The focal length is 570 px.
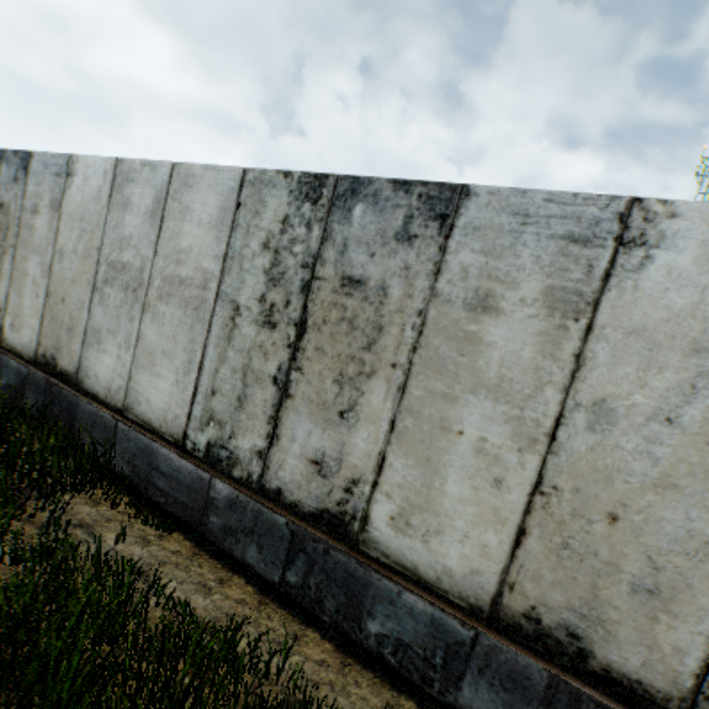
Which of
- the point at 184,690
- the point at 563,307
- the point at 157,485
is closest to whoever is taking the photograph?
the point at 184,690

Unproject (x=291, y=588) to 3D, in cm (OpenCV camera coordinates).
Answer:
(-56, 209, 483)

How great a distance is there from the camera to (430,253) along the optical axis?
451 cm

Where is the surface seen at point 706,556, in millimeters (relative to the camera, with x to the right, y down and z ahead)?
(1997, 1150, 3136)

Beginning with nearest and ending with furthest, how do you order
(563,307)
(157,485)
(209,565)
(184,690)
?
(184,690)
(563,307)
(209,565)
(157,485)

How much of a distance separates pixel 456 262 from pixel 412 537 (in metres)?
2.09

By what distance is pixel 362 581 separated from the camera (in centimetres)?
441

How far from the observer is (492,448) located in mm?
3981

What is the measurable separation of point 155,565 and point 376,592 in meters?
2.16

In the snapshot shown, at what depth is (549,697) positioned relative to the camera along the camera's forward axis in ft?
11.3

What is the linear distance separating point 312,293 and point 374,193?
98 centimetres

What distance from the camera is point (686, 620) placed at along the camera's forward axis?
3133 millimetres

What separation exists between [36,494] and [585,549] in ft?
17.8

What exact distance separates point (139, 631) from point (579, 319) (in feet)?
11.8

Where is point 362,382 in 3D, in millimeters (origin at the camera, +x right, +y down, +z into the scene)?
(65, 243, 4726)

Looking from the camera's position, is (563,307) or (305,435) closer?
(563,307)

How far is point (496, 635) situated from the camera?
3738mm

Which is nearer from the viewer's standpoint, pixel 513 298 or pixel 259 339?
pixel 513 298

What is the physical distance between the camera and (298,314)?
5251mm

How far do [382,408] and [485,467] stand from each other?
38.9 inches

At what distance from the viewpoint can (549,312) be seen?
3.89 meters

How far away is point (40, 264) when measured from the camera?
838 cm

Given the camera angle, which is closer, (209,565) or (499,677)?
(499,677)
